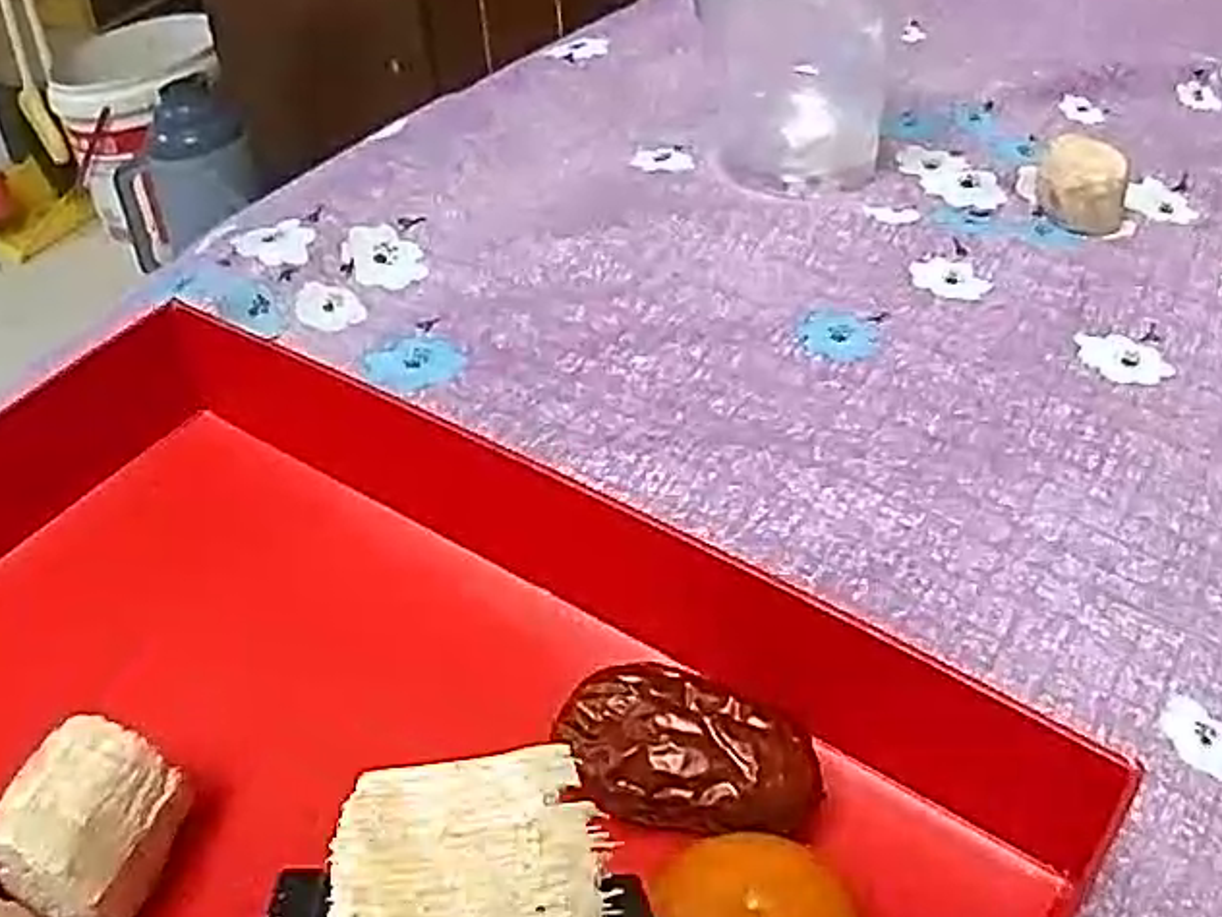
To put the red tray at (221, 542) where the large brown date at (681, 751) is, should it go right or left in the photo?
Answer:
right
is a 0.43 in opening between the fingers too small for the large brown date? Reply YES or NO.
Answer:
YES
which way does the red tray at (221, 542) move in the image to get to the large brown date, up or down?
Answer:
down
